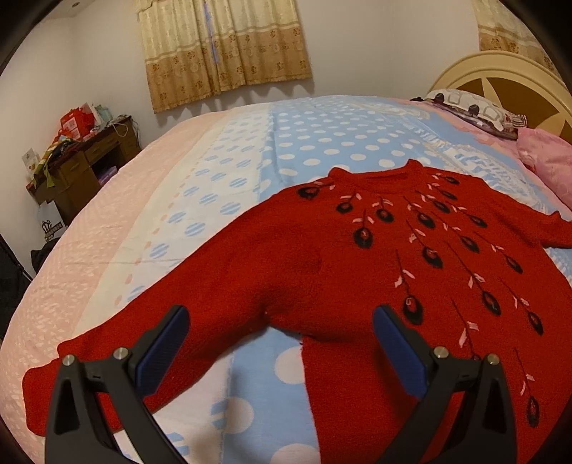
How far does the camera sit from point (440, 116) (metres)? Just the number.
0.639
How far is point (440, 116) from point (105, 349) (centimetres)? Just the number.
120.0
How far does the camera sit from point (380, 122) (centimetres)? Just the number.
52.4
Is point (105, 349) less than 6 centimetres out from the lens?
no
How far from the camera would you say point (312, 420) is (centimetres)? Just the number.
10.5
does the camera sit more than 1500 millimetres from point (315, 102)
no
